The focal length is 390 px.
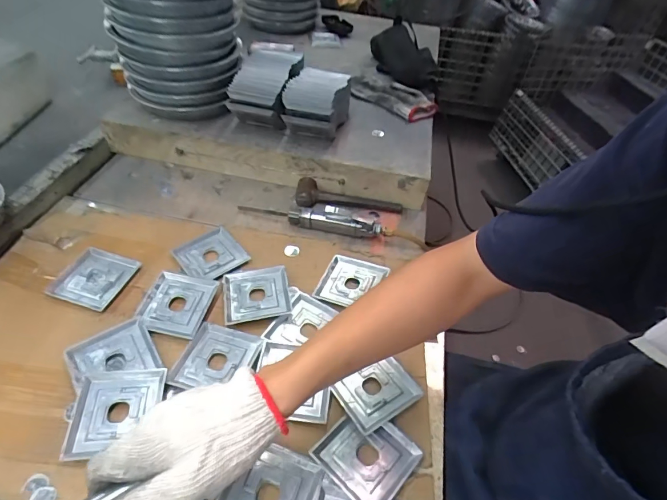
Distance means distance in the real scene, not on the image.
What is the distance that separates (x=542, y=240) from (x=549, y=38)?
1828 mm

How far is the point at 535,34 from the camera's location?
175.4 centimetres

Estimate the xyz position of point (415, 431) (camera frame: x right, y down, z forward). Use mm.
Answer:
(94, 208, 448)

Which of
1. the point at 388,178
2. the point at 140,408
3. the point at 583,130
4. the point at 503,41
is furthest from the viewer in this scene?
the point at 503,41

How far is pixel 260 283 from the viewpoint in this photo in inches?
21.96

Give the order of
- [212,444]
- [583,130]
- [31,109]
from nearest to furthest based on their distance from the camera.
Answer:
[212,444], [31,109], [583,130]

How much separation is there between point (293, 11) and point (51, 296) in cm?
81.1

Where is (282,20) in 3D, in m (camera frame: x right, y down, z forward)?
(-0.126, -0.570, 0.967)

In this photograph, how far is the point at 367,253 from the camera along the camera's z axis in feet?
2.02

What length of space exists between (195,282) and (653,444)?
50.5cm

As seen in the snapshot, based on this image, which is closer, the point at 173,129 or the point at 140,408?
the point at 140,408

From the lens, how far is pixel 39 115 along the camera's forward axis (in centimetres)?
85.8

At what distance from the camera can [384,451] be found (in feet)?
1.37

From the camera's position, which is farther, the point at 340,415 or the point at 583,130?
the point at 583,130

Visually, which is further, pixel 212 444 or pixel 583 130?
pixel 583 130

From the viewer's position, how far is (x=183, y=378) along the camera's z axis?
45.8 cm

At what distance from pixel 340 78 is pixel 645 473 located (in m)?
0.64

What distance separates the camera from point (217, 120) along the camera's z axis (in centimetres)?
71.4

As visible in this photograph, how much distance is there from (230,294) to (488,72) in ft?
5.85

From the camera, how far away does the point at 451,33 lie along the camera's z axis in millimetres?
1726

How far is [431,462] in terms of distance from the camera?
0.43 metres

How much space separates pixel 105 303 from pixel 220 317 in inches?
6.05

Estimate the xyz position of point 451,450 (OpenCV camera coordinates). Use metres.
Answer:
(0.136, 0.231, 0.449)
